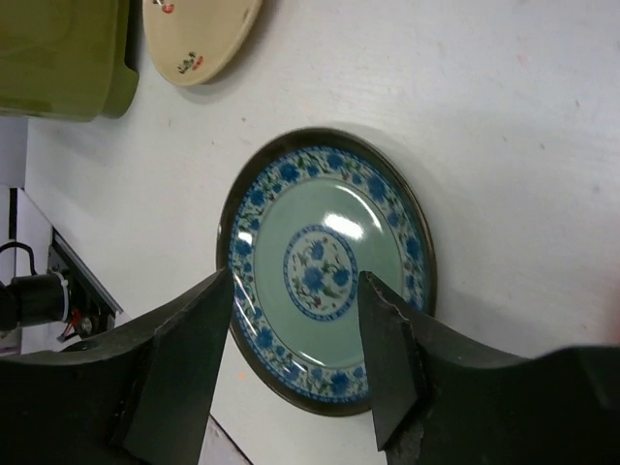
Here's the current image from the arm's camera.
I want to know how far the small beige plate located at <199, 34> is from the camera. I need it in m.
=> 0.281 m
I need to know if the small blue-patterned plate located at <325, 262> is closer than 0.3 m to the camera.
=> yes
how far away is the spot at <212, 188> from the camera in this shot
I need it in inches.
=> 11.2 in
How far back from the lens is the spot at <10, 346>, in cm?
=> 72.0 cm
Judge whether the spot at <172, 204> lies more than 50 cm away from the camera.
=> no
